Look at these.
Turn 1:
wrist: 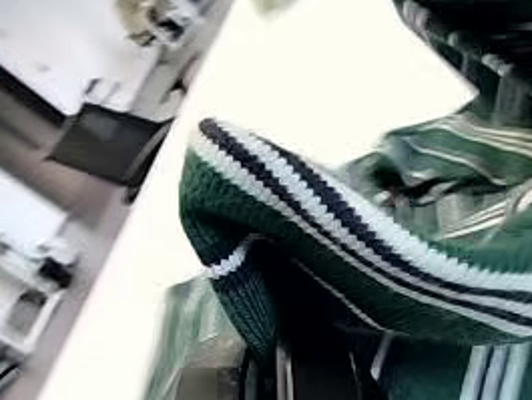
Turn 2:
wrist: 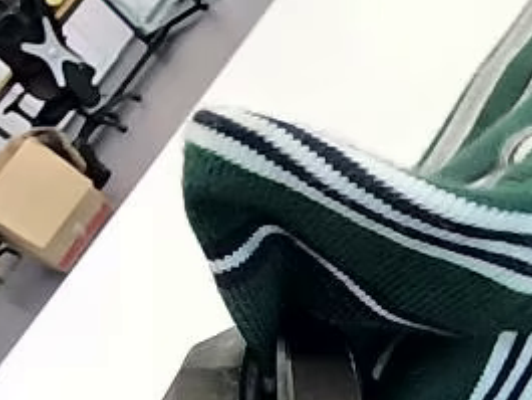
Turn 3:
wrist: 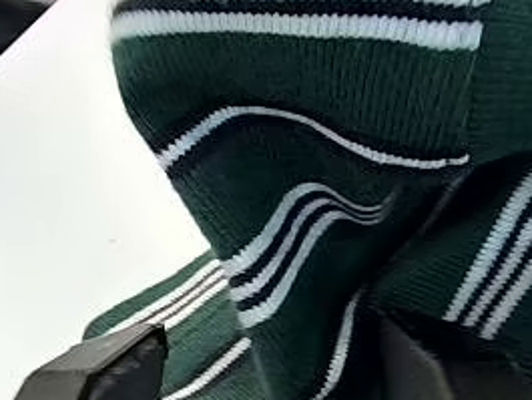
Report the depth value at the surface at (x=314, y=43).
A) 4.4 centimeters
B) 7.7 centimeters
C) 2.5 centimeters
B) 7.7 centimeters
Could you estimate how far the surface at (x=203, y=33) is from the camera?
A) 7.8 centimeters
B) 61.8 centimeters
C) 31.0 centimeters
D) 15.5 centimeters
A) 7.8 centimeters
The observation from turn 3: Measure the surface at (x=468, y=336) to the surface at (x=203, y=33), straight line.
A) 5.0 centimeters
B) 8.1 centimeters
A) 5.0 centimeters
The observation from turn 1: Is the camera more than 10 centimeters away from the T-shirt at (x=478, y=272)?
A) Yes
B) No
B) No
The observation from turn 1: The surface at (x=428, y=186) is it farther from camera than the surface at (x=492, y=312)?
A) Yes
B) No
A) Yes
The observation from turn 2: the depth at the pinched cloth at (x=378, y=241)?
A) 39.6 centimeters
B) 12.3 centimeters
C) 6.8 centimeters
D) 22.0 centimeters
C) 6.8 centimeters
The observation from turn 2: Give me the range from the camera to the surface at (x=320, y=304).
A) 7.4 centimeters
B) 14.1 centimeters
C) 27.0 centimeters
A) 7.4 centimeters
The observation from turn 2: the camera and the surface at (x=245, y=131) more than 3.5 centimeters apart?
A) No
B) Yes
B) Yes
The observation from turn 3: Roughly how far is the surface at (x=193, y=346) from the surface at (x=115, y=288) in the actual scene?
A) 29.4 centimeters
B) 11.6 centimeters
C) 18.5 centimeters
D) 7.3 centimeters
D) 7.3 centimeters
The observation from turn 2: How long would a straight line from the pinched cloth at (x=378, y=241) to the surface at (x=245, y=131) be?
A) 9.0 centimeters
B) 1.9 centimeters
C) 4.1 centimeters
B) 1.9 centimeters
